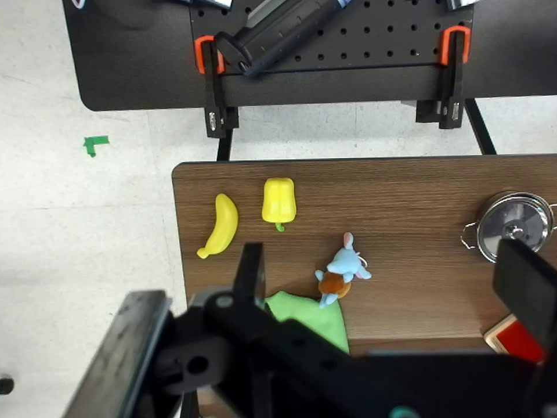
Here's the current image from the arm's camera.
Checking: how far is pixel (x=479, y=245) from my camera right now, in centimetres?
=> It's roughly 56.8 centimetres from the lens.
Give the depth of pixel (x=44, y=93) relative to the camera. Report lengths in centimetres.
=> About 126.3 centimetres from the camera.
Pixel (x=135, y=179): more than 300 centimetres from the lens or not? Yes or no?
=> no
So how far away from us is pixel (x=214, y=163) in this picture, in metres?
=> Close to 0.577 metres.
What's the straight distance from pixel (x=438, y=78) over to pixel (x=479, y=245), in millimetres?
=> 243 millimetres
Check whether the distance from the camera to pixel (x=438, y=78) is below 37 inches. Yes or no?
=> yes
